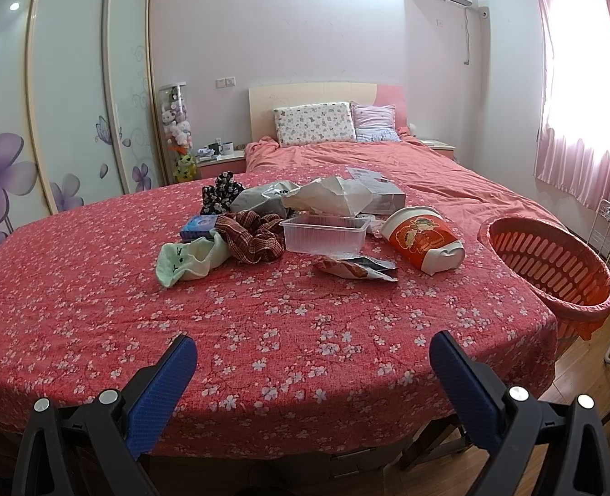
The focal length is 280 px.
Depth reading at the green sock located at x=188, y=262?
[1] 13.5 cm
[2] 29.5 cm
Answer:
[2]
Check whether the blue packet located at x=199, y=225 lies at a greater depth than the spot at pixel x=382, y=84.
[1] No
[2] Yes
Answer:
[1]
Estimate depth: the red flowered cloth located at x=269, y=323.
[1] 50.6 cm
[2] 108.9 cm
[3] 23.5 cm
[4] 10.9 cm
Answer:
[3]
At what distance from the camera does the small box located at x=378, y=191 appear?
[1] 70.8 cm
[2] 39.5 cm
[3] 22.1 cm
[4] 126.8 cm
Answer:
[2]
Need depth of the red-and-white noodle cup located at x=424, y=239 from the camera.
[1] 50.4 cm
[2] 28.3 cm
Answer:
[2]
